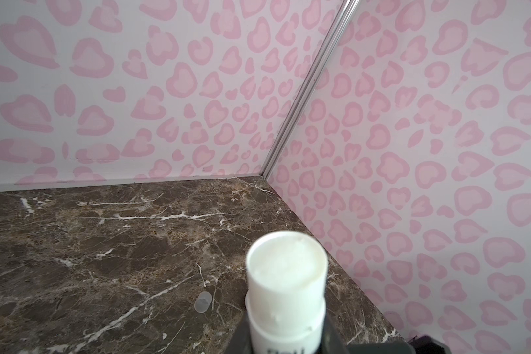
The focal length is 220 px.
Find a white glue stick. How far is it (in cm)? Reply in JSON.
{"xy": [287, 257], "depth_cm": 6.5}
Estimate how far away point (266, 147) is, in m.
0.85
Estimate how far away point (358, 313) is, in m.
0.59
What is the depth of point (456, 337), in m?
0.59
